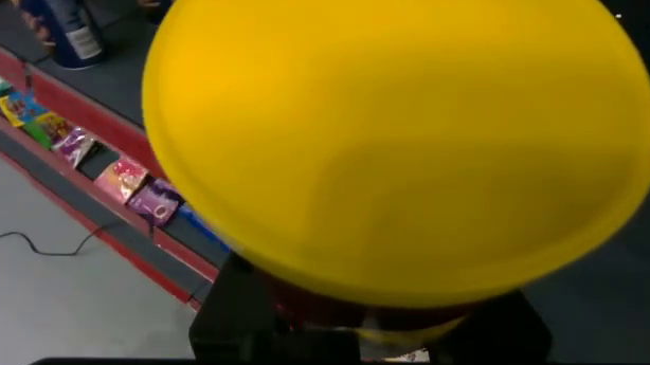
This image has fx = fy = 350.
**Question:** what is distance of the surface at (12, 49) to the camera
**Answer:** 45.0 centimeters

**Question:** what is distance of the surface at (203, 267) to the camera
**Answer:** 72.4 centimeters

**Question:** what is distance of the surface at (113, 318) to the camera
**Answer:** 110.5 centimeters

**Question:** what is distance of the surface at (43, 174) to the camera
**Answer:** 133.0 centimeters

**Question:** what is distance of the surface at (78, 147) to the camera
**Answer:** 87.2 centimeters

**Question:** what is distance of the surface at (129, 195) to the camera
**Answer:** 79.4 centimeters

